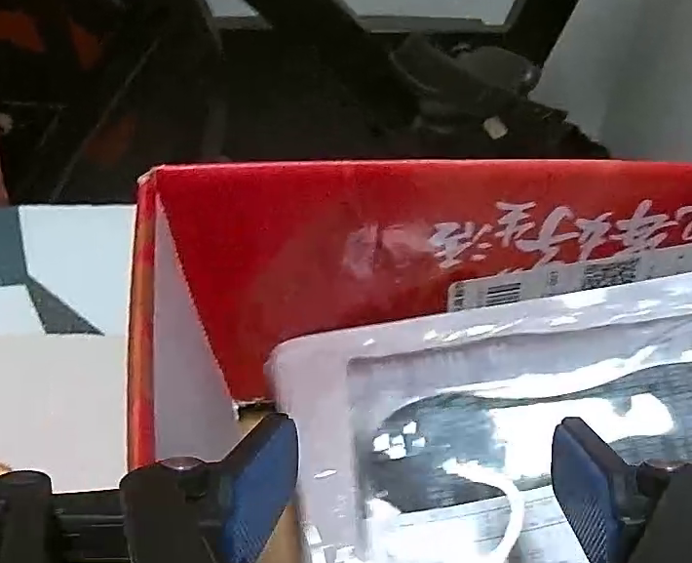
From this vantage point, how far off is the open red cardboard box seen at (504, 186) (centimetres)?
~23.0 centimetres.
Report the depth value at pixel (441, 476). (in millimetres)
~201 millimetres.
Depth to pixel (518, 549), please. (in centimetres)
~18.5 centimetres.
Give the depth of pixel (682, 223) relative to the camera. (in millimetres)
~256 millimetres.
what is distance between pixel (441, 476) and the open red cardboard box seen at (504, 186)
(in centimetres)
~9.4 centimetres.
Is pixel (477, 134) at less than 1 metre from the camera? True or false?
True.
